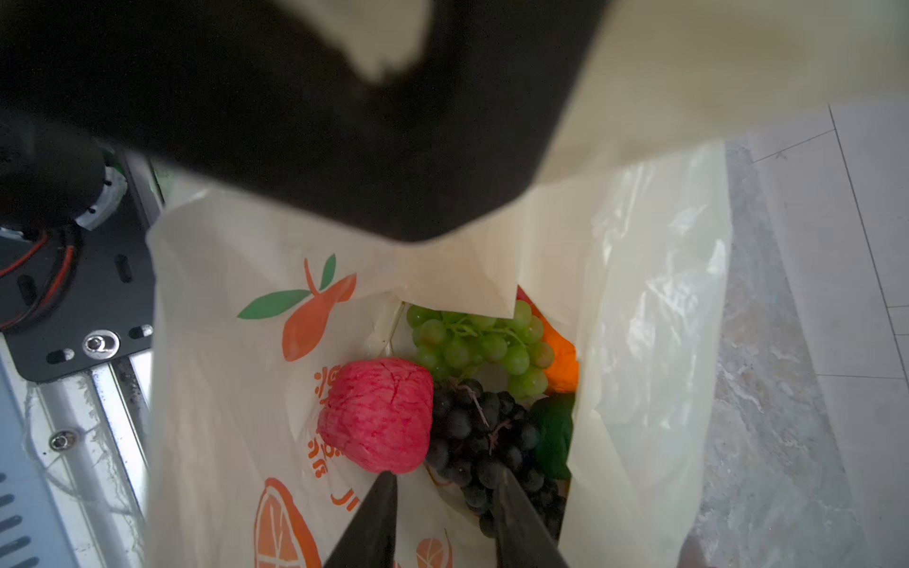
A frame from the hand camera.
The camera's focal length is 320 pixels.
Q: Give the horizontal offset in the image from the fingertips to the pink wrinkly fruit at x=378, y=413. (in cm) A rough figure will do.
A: 4 to the left
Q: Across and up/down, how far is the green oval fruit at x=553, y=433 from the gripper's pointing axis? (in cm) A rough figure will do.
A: 8 to the right, then 9 down
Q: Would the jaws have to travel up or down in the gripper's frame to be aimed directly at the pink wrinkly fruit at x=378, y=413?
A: down
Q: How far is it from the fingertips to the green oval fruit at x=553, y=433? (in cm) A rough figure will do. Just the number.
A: 16
